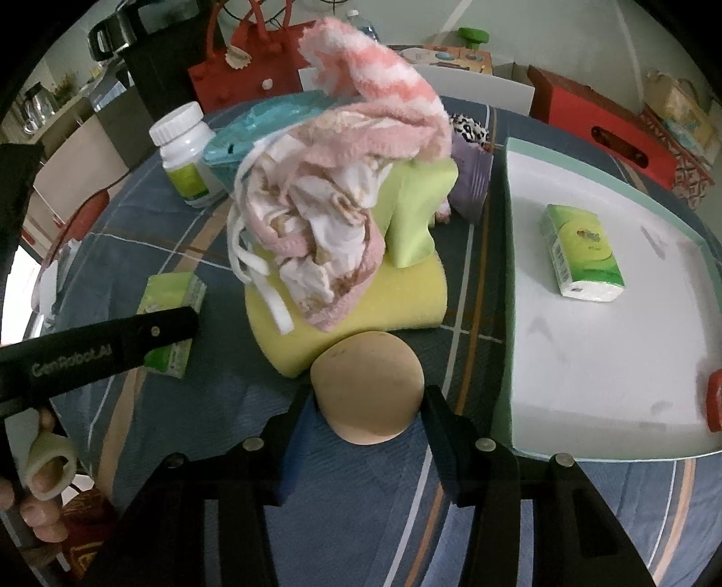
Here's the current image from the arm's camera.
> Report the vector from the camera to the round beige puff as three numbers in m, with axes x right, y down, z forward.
[0.001, 0.030, 0.114]
